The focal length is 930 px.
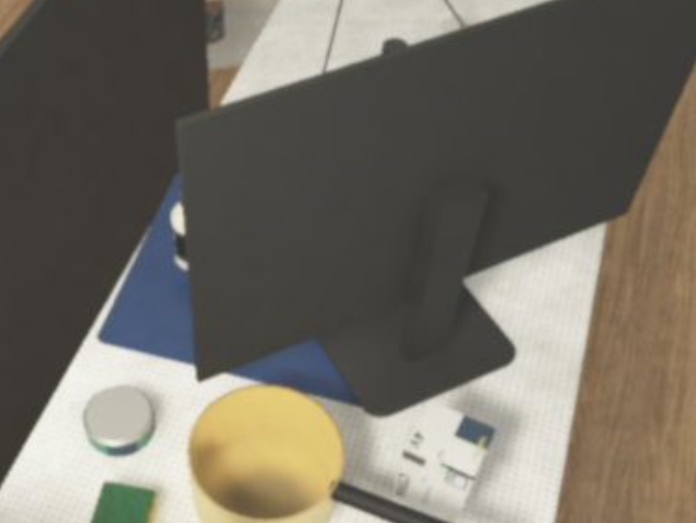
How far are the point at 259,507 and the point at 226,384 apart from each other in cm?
17.6

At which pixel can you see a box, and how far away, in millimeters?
[441, 462], 975 millimeters

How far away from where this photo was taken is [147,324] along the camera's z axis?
1.205 meters

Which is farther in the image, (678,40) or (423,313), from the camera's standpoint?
(423,313)

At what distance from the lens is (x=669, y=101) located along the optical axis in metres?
1.116

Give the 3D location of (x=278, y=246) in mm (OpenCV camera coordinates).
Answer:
(-69, -15, 931)

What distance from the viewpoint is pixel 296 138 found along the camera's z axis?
2.748 feet

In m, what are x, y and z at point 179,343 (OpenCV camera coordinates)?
(-0.217, 0.105, 1.189)

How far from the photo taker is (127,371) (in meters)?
1.154

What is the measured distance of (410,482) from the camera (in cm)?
103.1

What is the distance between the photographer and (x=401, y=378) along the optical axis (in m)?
1.170

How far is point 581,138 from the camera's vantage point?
42.42 inches

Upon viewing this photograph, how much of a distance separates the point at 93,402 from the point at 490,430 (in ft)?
1.496

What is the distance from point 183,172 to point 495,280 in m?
0.623

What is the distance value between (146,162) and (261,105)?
4.310 feet

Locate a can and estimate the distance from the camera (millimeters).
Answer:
(120,421), 1064 millimeters

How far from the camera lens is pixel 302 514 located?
0.943 m

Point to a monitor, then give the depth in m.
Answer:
[417, 174], 0.967 m
